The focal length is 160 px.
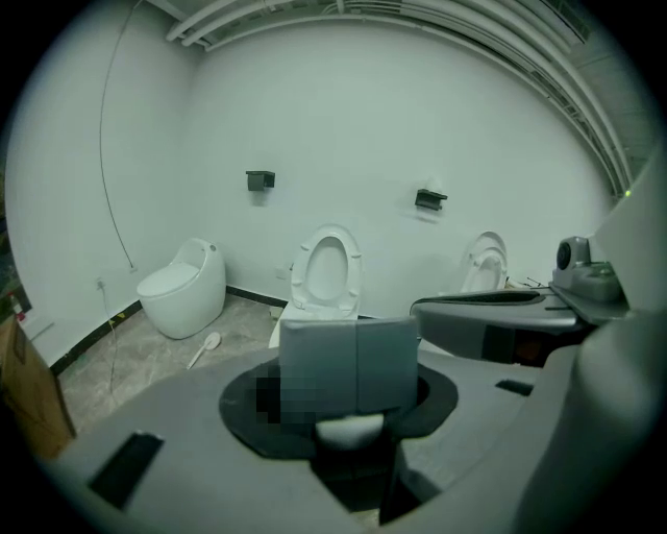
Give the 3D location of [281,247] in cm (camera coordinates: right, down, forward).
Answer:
(-40.6, -13.3, 117.3)

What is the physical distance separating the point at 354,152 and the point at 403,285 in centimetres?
99.0

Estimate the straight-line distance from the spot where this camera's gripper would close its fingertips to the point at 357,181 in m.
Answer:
1.024

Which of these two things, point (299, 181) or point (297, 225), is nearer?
point (299, 181)

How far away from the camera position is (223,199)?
3.596 feet

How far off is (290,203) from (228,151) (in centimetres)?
70.8

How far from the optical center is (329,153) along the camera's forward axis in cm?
89.4

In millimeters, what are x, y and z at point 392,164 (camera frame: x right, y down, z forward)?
(364, -636, 863)

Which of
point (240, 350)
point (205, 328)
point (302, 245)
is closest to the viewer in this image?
point (302, 245)

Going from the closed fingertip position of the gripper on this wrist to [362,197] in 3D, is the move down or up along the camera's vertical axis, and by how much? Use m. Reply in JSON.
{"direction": "up", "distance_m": 0.491}

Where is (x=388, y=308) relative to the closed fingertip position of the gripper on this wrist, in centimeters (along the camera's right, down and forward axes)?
(42.7, 29.9, 110.9)

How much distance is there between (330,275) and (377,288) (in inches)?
19.67

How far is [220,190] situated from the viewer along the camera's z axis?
107.0 centimetres

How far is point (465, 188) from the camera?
829mm

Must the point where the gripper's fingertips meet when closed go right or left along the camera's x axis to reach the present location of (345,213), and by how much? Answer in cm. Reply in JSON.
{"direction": "right", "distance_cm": 6.4}

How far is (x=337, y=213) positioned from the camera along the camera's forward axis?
1028 mm

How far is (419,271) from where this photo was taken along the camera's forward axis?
1.080 metres

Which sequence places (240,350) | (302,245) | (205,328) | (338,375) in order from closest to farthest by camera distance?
(338,375), (302,245), (240,350), (205,328)

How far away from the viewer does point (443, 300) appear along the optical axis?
9.8 cm

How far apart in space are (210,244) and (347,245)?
99.6 centimetres

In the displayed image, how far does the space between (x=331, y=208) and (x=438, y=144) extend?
836 millimetres

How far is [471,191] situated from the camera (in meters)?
0.827

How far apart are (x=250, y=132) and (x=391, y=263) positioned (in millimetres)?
1429

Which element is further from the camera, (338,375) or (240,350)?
(240,350)

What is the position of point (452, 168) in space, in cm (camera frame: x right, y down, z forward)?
(78.1, -63.9, 80.0)

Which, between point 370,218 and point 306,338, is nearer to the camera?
point 306,338

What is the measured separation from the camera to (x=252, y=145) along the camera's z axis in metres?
0.918
